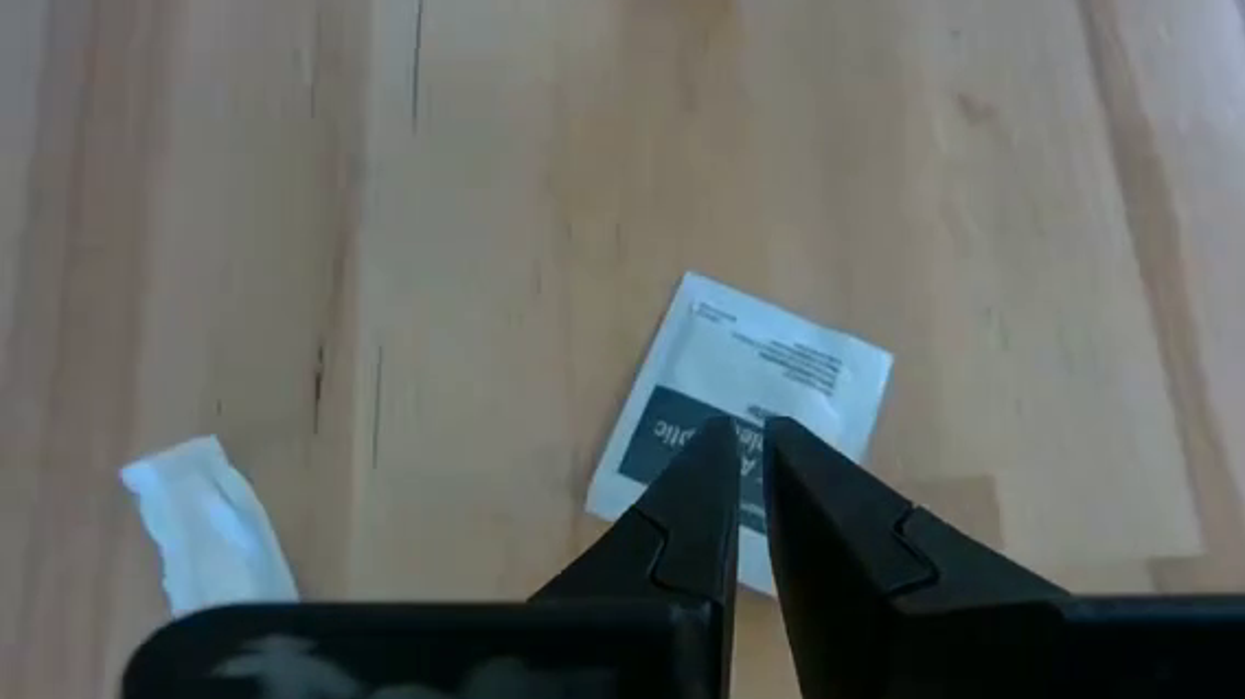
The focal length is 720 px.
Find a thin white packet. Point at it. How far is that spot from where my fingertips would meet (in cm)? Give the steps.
Where the fingertips would meet: pixel (769, 457), depth ≈ 10.9 cm
Thin white packet: pixel (207, 522), depth ≈ 14.0 cm
Forward = object depth − fingertip depth = 14.0 − 10.9 = 3.1 cm
Right of the fingertips ≈ -10.8 cm
Down from the fingertips ≈ 1.8 cm
Distance = √(forward² + right² + down²) = √(3.1² + (-10.8)² + 1.8²) = 11.4 cm
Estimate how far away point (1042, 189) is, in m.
0.17
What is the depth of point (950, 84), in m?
0.17
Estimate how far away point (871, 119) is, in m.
0.17
